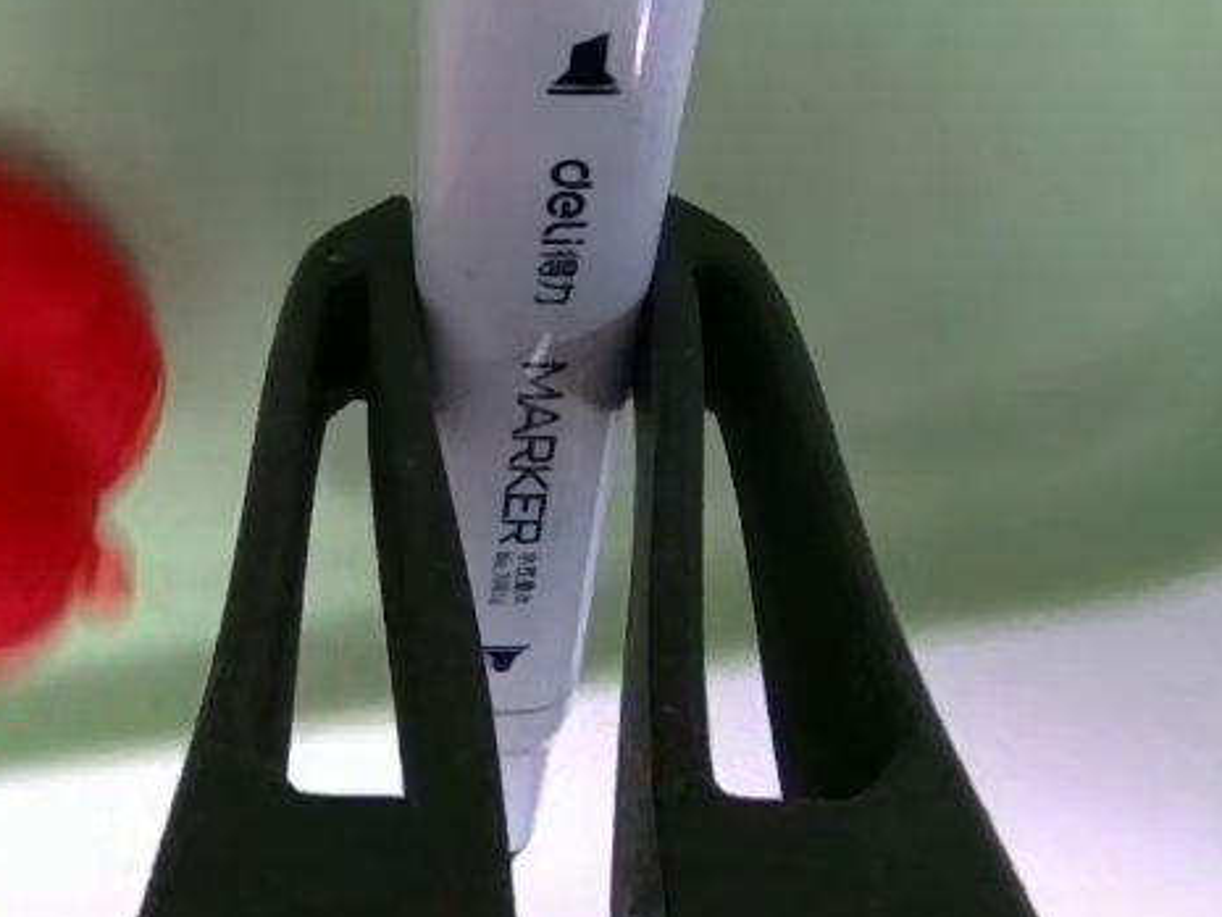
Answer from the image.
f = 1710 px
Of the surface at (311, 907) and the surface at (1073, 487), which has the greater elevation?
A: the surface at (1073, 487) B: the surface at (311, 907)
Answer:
B: the surface at (311, 907)
